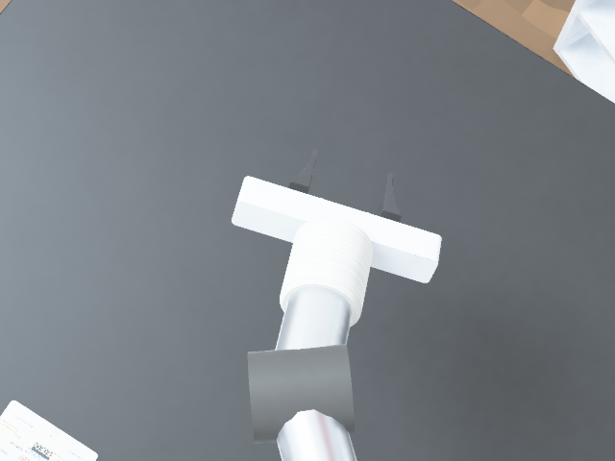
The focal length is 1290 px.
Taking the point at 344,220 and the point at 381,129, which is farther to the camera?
the point at 381,129

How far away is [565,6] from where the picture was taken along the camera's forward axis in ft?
6.26

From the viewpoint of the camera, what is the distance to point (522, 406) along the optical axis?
3.481 ft

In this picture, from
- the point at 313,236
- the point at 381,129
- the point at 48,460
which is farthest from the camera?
the point at 381,129

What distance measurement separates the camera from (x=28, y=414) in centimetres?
105.7

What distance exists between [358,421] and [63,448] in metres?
0.24

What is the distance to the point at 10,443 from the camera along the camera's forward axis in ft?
3.45

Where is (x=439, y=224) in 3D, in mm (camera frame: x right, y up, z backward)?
(113, 5, -1101)

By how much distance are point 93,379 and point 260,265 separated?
0.552ft

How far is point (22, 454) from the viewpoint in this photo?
1.05m

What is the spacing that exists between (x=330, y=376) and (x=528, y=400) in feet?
1.09

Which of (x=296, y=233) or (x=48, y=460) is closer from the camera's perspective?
(x=296, y=233)

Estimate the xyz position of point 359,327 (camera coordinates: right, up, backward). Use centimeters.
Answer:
(4.4, -8.2, -107.8)

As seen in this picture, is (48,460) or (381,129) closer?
(48,460)

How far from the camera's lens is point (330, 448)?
76.9 cm

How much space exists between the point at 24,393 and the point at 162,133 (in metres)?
0.25

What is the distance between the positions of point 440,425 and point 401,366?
58mm

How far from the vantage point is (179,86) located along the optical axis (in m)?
1.13

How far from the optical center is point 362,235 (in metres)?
0.87

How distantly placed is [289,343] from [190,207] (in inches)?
12.66

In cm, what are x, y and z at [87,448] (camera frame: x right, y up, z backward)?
(-17.9, -17.7, -105.0)

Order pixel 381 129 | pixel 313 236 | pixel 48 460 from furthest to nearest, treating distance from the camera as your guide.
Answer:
1. pixel 381 129
2. pixel 48 460
3. pixel 313 236

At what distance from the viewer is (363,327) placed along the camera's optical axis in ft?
3.54
